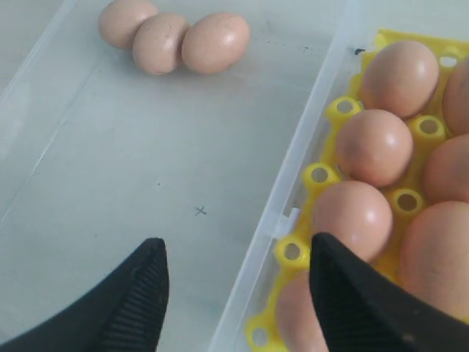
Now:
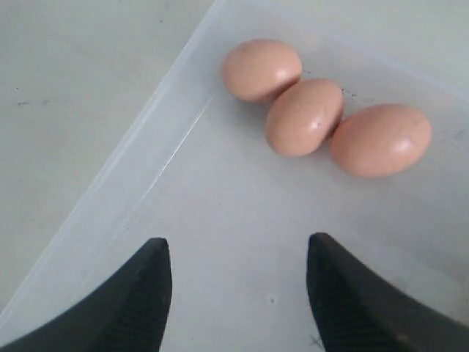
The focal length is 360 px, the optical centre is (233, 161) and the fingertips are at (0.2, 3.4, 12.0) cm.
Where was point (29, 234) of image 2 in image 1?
out of view
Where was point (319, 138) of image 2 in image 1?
[173, 51]
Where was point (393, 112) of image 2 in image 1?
[219, 14]
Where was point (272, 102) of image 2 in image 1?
[135, 35]
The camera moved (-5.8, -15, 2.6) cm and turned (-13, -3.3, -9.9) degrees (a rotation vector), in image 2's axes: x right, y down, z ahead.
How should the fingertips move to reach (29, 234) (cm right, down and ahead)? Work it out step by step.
Match in image 1: out of view, so can't triangulate
Depth by eye ≈ 31.4 cm
Right of the camera ≈ -17.5 cm
Down from the camera ≈ 6.3 cm
From the fingertips = (right, down, depth) − fingertips = (-17.5, 6.3, 31.4) − (0.2, 3.4, 12.0) = (-17.7, 2.9, 19.4) cm
Would closing now pinch that exact spot? no
